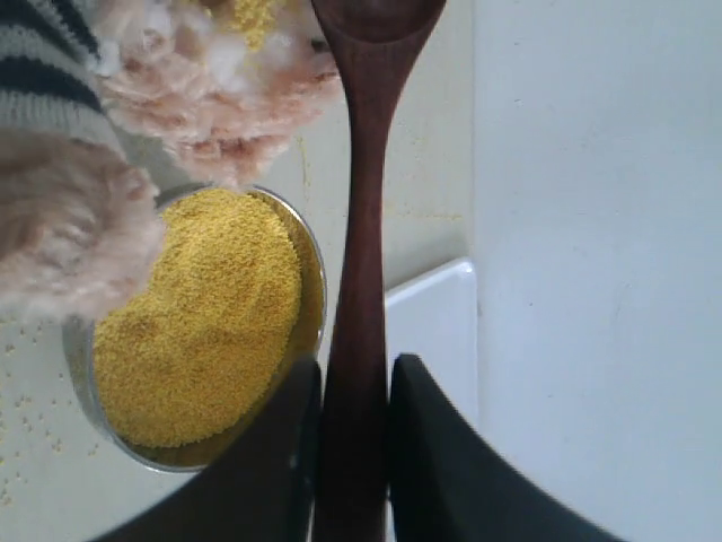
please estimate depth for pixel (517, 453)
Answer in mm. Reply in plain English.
Pixel (517, 453) has a depth from the camera of 633 millimeters.

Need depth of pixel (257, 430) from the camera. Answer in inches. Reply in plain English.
The depth of pixel (257, 430) is 3.4 inches.

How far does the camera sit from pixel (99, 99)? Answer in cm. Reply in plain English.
The distance from the camera to pixel (99, 99) is 15.8 centimeters.

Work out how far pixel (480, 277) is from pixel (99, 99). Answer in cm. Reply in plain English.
The distance separating pixel (480, 277) and pixel (99, 99) is roughly 50.8 centimeters.

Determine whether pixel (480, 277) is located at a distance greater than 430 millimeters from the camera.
Yep.

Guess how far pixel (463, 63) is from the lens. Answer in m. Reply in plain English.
From the lens, pixel (463, 63) is about 0.551 meters away.

